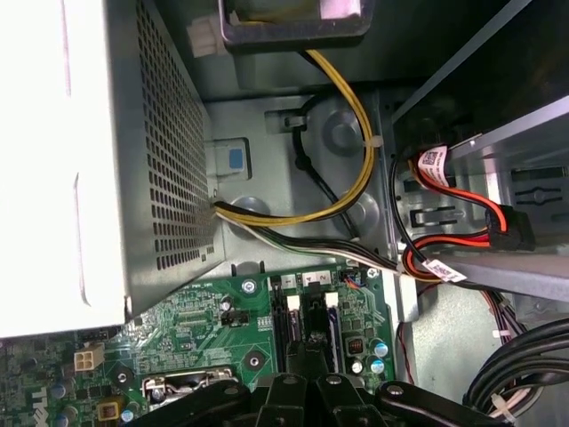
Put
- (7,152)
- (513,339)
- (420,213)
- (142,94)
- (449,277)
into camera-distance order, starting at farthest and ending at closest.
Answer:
(420,213) → (513,339) → (449,277) → (142,94) → (7,152)

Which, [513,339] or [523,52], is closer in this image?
[523,52]

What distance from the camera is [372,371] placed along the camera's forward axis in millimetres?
202

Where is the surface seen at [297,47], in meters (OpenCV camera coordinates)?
(0.003, -0.036, 0.074)

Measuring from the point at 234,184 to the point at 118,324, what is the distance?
16.1 cm

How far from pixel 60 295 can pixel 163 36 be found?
8.9 cm

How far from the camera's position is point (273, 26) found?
0.07 metres

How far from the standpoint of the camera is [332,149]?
0.23 meters

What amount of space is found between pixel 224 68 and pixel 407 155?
0.10 metres

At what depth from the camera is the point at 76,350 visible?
199mm

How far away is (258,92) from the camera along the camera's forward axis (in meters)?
0.21

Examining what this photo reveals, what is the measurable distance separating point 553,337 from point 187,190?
165mm

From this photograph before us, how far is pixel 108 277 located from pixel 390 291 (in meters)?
0.19

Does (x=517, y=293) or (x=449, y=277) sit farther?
(x=449, y=277)

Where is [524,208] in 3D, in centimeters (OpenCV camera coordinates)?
(15.4, -0.6, 22.3)

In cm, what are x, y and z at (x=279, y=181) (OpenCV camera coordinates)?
(-0.3, -2.3, 22.2)

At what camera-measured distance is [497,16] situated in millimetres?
117

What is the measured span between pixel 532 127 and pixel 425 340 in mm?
160

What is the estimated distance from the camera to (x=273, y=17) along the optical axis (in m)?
0.07

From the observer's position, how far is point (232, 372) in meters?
0.20

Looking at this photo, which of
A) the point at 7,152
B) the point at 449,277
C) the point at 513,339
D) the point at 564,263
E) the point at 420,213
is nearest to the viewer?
the point at 7,152

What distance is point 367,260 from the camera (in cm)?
20.3
